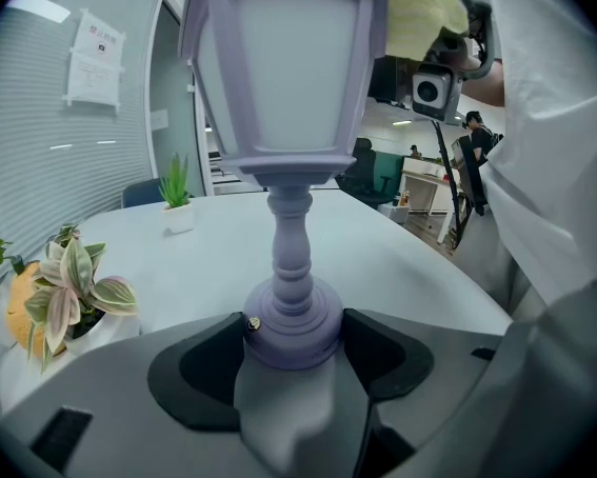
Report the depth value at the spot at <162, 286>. ~5.3 inches
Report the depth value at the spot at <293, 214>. ~2.4 inches
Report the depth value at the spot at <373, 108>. ~101.5 inches
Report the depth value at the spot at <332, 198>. ~16.7 inches
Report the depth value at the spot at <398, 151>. ~113.6 inches
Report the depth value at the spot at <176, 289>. ~5.3 inches
